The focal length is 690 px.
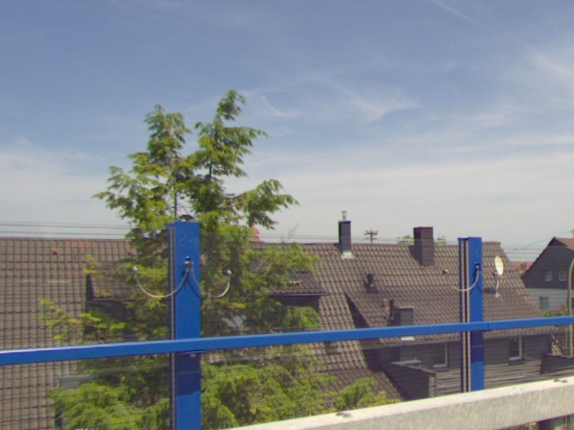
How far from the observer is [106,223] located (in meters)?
3.45

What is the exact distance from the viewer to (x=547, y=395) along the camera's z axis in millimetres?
22020

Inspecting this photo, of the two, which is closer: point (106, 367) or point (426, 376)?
point (106, 367)

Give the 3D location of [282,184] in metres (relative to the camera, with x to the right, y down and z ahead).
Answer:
(-0.02, -0.38, 9.09)

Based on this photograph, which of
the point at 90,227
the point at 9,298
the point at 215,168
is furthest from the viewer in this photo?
the point at 9,298

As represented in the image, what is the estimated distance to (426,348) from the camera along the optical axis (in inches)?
948

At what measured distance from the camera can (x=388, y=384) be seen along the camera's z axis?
2245cm

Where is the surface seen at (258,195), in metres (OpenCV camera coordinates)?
(-0.34, -0.25, 9.39)

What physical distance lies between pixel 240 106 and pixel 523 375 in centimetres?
1603

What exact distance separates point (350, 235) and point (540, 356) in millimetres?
8994

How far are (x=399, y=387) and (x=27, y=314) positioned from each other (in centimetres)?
1156

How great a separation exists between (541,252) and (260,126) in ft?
194

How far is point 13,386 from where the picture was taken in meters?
20.5

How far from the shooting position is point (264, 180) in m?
9.20

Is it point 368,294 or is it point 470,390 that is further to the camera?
point 368,294

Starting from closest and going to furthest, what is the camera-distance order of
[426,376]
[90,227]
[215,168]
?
[90,227] < [215,168] < [426,376]

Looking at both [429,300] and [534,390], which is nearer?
[534,390]

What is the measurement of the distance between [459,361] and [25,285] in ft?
47.8

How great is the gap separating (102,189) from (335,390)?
14.3 meters

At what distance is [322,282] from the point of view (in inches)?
1037

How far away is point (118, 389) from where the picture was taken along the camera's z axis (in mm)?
8727

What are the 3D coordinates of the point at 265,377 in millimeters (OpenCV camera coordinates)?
(-272, 2171, 9630)

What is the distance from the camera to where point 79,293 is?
3278 mm
